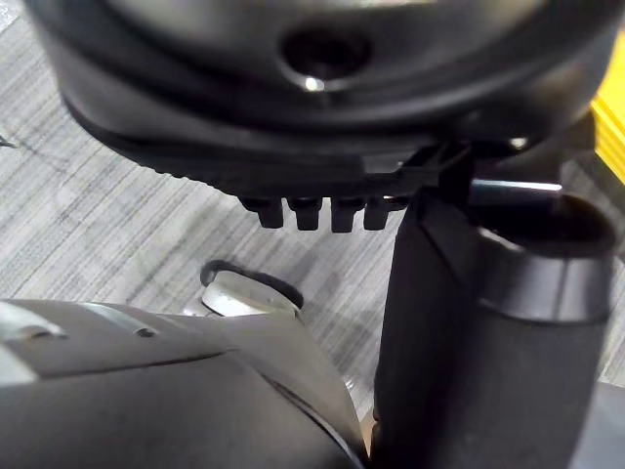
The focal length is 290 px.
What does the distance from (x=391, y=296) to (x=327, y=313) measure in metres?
0.526

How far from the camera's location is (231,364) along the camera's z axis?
86 millimetres

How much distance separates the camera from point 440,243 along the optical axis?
0.161ft

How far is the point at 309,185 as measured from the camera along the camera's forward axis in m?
0.075

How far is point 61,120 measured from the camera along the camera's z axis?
1.722 feet

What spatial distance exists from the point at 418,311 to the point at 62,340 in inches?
3.03

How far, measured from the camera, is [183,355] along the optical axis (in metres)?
0.080

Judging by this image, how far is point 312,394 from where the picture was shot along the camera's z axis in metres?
0.108

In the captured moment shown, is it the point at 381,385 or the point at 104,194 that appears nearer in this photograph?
the point at 381,385

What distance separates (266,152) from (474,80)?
3.3cm

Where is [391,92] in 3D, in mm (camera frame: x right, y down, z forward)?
(9, -22, 41)

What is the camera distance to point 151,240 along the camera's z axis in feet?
1.795

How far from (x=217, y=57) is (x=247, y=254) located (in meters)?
0.540

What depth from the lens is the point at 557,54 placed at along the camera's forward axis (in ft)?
0.117

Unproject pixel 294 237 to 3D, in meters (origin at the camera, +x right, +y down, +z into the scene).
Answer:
(-0.060, -0.023, 0.566)

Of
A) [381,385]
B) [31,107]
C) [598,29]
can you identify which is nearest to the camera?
[598,29]

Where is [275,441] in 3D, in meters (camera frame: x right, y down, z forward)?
(-0.012, 0.046, 0.070)

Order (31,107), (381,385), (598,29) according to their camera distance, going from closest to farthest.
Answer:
(598,29) < (381,385) < (31,107)

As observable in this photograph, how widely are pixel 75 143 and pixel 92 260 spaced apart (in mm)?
216

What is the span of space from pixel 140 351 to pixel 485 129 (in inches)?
3.46

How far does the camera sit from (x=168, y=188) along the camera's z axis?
54.4 cm

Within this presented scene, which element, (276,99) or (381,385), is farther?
(381,385)

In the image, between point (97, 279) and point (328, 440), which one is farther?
point (97, 279)
